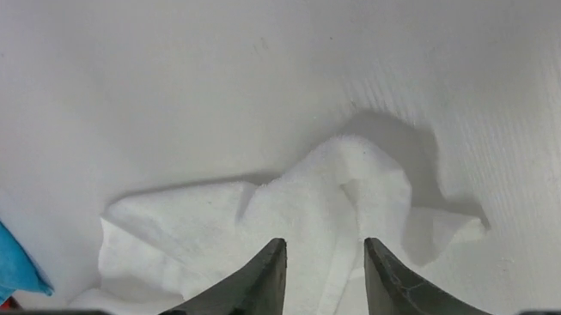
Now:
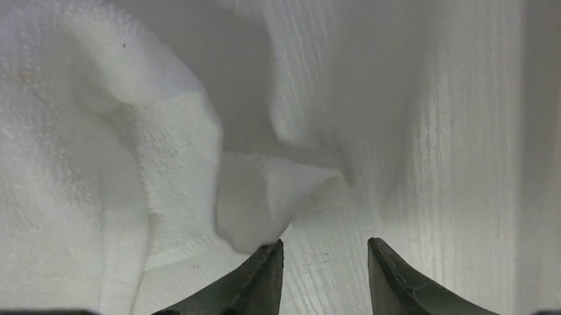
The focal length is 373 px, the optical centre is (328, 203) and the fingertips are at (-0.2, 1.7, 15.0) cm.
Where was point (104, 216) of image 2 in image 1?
[337, 240]
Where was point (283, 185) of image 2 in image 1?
[442, 227]
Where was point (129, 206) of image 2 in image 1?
[349, 235]
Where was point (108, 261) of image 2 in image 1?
[331, 269]
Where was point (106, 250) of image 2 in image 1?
[332, 262]
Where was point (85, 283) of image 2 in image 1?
[315, 283]
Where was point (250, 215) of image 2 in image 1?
[422, 245]
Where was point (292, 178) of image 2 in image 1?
[449, 222]
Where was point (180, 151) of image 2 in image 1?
[382, 203]
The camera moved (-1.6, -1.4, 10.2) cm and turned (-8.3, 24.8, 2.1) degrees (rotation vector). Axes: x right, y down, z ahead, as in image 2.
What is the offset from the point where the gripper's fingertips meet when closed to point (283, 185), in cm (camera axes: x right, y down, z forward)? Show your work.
In image 1: (442, 227)
Lens distortion: small
With the camera's turn undone = (442, 227) rotated by (8.3, -24.8, -2.1) degrees = (276, 171)
Shift in y = 171 - 185 = -14 px
Pixels from centre = 171 - 203 = -32 px
Depth = (focal length · move down - pixels from centre · move ahead) / shift = (373 · (-1.4) - (-32) · 10.2) / (-14) = (-522.2 - (-326.4)) / (-14) = -195.8 / (-14) = 14.0 cm
Right of the camera = (x - centre x) · depth / focal length = (283 - 328) · 14.0 / 373 = -1.7 cm
Down from the camera = (y - centre y) · depth / focal length = (185 - 203) · 14.0 / 373 = -0.7 cm
From the fingertips = (right, down, depth) - fingertips = (-1.7, -0.7, 14.0) - (-0.2, 1.7, 15.0) = (-1.5, -2.4, -1.0) cm
Between the fingers? no
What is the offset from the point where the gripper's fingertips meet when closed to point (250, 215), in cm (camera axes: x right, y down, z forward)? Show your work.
In image 1: (422, 245)
Lens distortion: small, but the parallax is too slight for a reliable depth
Estimated depth ≈ 15.5 cm
Right of the camera = (x - centre x) · depth / focal length = (250 - 328) · 15.5 / 373 = -3.2 cm
Down from the camera = (y - centre y) · depth / focal length = (215 - 203) · 15.5 / 373 = 0.5 cm
From the fingertips = (right, down, depth) - fingertips = (-3.2, 0.5, 15.5) - (-0.2, 1.7, 15.0) = (-3.0, -1.2, 0.5) cm
Between the fingers? maybe
